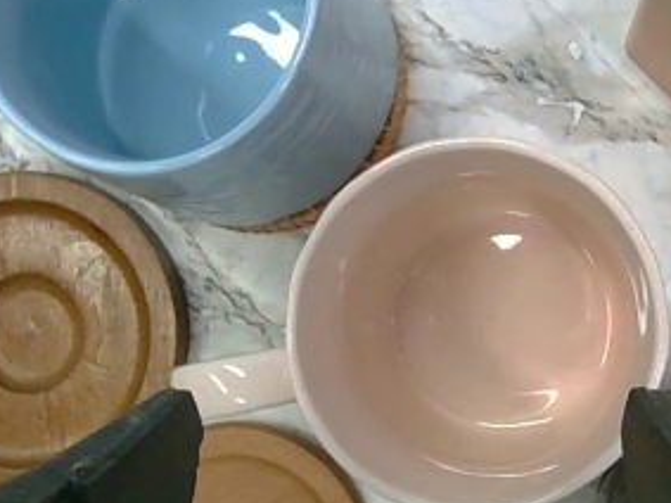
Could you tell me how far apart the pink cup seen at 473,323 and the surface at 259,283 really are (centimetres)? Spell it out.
seven centimetres
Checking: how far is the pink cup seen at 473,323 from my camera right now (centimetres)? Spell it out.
thirty centimetres
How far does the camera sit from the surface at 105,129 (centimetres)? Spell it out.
thirty centimetres
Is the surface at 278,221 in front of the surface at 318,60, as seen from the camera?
no
